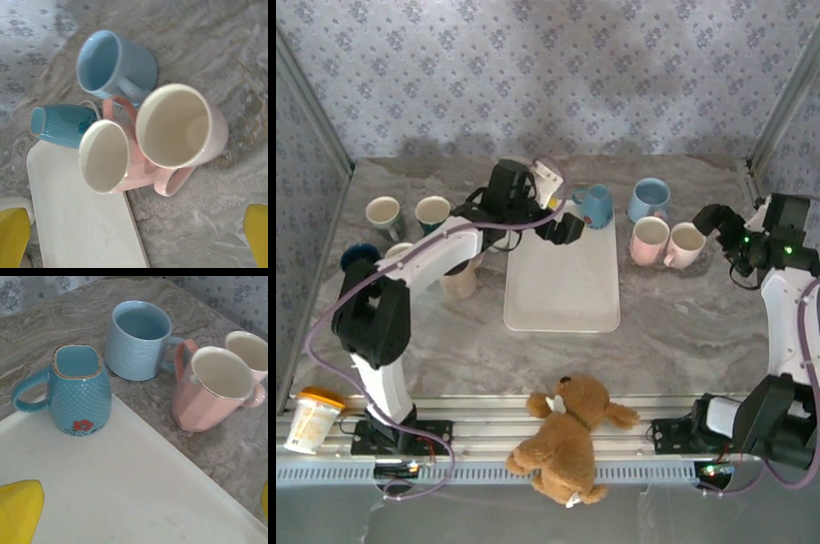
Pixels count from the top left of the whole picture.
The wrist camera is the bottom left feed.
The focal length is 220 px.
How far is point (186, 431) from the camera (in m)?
0.341
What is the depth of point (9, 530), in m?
0.073
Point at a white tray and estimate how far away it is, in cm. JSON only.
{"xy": [107, 488], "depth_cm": 27.0}
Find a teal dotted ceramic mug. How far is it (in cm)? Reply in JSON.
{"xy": [79, 396], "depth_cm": 23.3}
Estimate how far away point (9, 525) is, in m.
0.073
